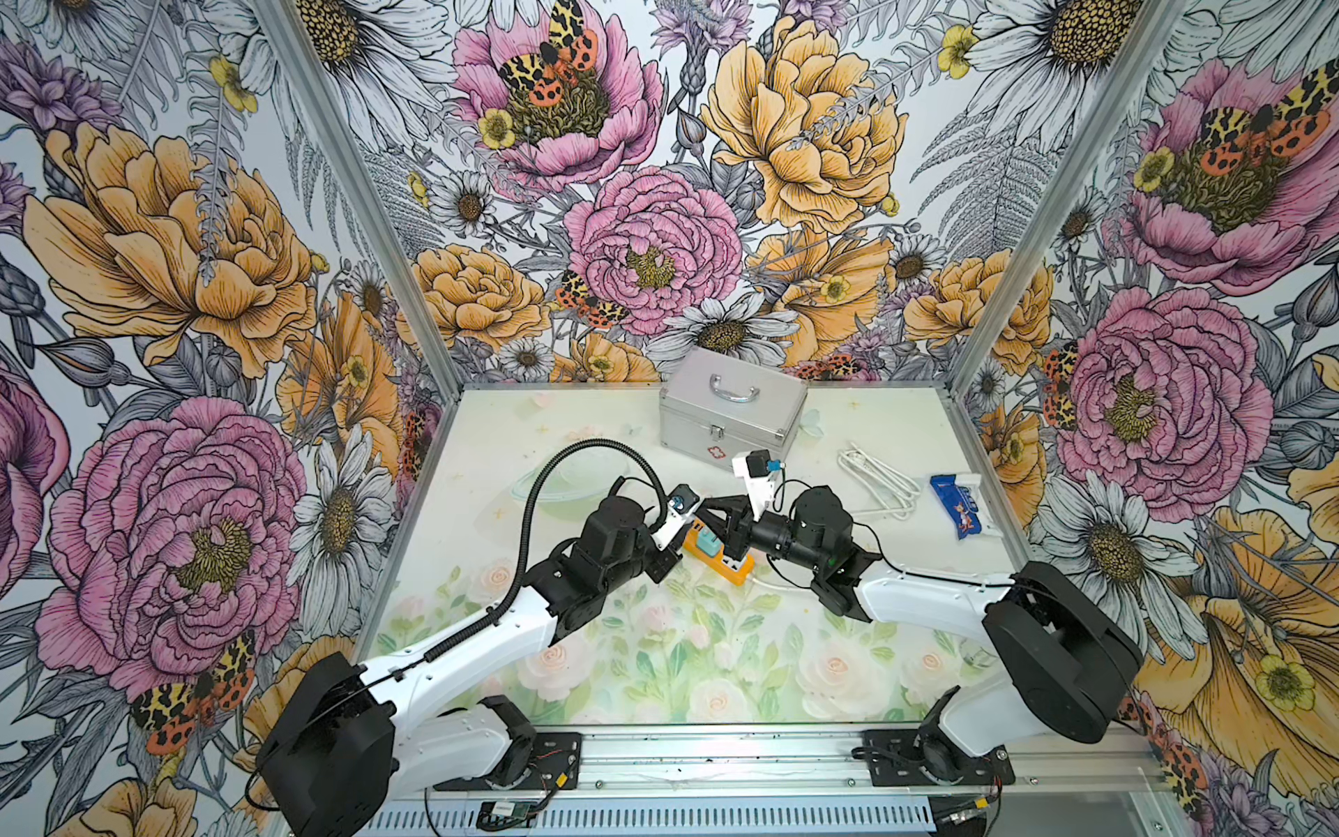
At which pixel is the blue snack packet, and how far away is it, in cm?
(960, 503), 99.6 cm
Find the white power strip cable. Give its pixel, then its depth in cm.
(895, 493), 103.1 cm
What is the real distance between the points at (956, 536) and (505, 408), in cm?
97.4
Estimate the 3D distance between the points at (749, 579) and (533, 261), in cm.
72.2
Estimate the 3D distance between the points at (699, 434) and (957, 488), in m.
0.508
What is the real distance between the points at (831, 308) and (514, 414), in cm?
73.4
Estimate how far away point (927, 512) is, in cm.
102.5
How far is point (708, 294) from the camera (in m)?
1.090
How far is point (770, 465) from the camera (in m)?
0.715
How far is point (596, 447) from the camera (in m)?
0.644
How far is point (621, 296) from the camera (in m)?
1.088
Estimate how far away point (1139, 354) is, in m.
0.779
